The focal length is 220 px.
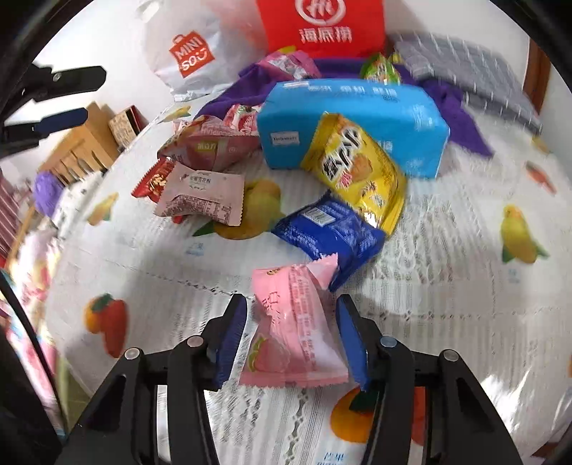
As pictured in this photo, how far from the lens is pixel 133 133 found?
59.0 cm

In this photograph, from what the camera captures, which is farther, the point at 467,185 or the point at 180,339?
the point at 467,185

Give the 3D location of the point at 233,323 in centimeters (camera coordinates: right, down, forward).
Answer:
(-2.6, 3.6, 9.3)

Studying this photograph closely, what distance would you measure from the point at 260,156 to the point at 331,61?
28.7cm

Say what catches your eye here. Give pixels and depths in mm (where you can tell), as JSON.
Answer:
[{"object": "dark blue biscuit packet", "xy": [329, 233], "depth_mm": 128}, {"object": "purple cloth", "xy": [461, 118]}, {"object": "white MINISO bag", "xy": [193, 57]}, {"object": "yellow snack bag", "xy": [357, 171], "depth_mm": 131}, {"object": "pale pink packet", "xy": [203, 197], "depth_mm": 162}, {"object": "red packet", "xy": [154, 182], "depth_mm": 180}]

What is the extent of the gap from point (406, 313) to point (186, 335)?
5.52 inches

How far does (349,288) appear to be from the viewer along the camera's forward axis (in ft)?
0.411

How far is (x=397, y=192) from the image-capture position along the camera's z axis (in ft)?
0.470

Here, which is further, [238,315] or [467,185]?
[467,185]

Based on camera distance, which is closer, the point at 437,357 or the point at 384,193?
the point at 437,357

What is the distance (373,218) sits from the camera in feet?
0.446

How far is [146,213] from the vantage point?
7.82 inches

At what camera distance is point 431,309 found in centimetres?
10.9

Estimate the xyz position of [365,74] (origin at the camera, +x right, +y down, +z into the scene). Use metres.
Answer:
(0.112, -0.252, 0.243)

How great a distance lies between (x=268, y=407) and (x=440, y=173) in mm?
228

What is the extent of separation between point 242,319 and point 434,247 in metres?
0.130

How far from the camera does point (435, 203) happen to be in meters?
0.147

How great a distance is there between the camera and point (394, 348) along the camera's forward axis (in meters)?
0.069
